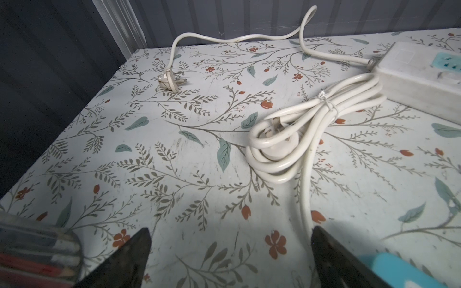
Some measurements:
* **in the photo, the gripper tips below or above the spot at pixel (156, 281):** above
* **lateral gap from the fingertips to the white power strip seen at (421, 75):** 206mm right
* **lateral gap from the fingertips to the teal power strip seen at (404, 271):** 95mm right
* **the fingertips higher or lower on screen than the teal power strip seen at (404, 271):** higher
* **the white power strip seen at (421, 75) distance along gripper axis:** 121mm
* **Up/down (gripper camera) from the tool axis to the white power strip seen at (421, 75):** up
